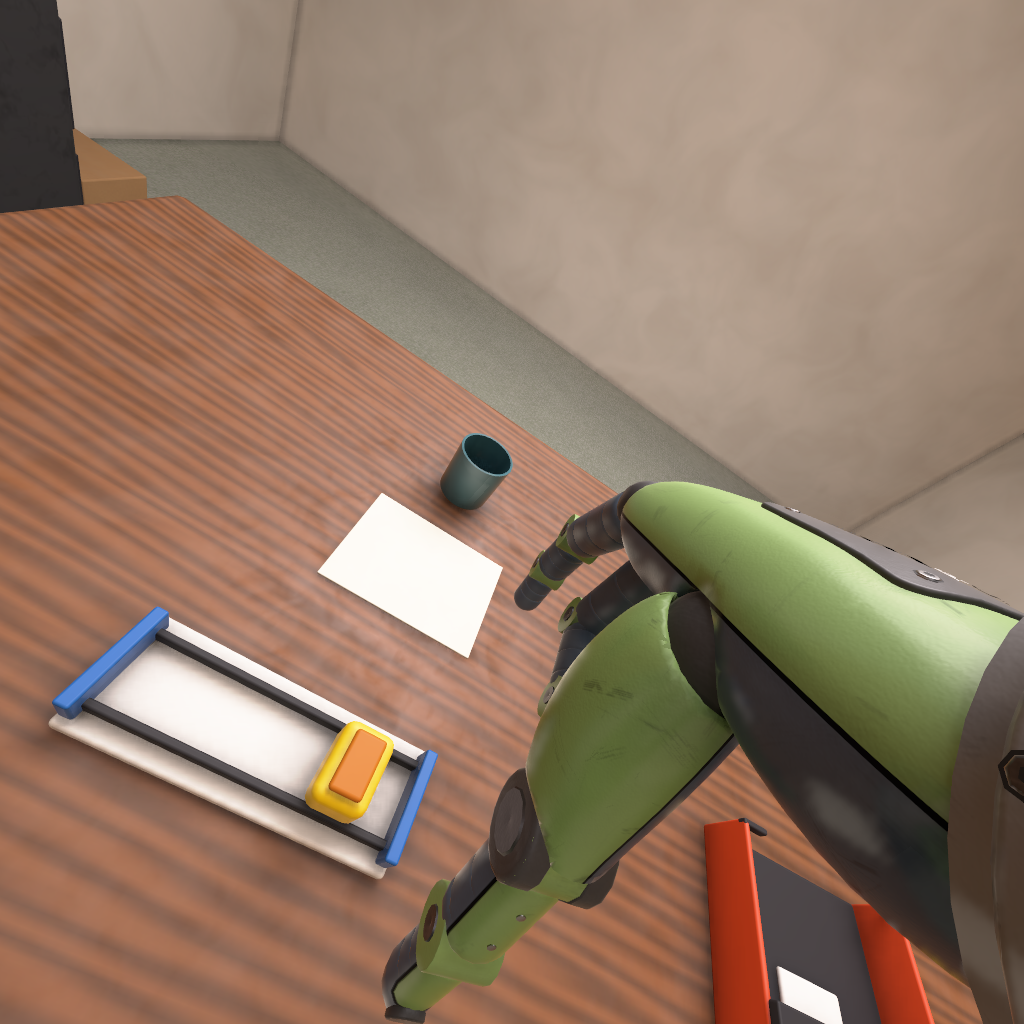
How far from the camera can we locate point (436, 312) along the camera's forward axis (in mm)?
2511

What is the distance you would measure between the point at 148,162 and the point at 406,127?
1.353 metres

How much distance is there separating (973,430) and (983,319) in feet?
2.343

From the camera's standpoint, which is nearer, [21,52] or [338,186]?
[21,52]

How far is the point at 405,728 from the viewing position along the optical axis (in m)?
0.384

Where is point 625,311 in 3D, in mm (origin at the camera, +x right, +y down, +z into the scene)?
(735, -1299, 2890)

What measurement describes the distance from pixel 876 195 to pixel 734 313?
2.559 ft

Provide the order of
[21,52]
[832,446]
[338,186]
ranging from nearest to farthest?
[21,52], [338,186], [832,446]

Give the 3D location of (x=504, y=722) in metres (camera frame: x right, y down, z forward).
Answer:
(-0.007, 0.204, 0.433)

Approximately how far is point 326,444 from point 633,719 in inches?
20.59

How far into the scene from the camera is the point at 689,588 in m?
0.083

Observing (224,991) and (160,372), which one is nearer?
(224,991)

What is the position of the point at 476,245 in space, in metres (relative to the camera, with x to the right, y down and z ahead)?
(-0.229, -1.718, 2.876)

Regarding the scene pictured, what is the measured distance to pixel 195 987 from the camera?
249 mm

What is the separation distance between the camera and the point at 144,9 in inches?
70.51

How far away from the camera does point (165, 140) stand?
215.7 cm

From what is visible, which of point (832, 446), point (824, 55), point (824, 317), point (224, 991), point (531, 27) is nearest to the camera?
point (224, 991)

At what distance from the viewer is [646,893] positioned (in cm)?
40.4

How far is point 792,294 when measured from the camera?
2.605m

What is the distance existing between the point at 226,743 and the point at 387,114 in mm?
3378

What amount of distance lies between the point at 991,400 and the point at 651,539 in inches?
153.38

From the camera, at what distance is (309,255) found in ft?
7.214

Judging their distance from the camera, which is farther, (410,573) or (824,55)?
(824,55)
